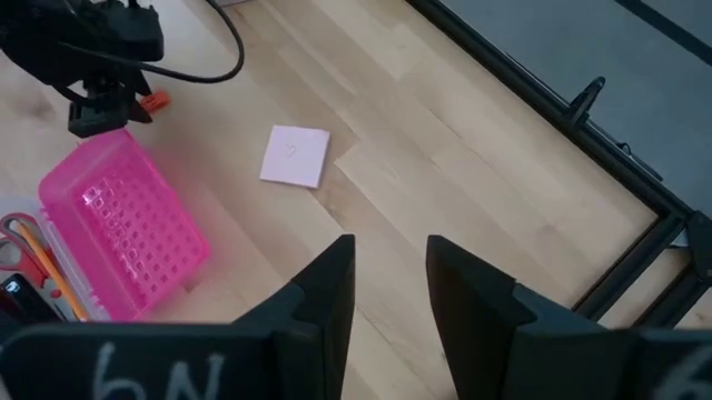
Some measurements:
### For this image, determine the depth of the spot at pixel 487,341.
about 7.1 centimeters

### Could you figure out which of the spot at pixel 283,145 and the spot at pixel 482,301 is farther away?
the spot at pixel 283,145

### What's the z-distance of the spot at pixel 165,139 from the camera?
about 48.4 centimeters

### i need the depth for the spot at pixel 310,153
about 45.7 centimeters

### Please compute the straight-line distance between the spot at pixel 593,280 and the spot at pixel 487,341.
about 42.0 centimeters

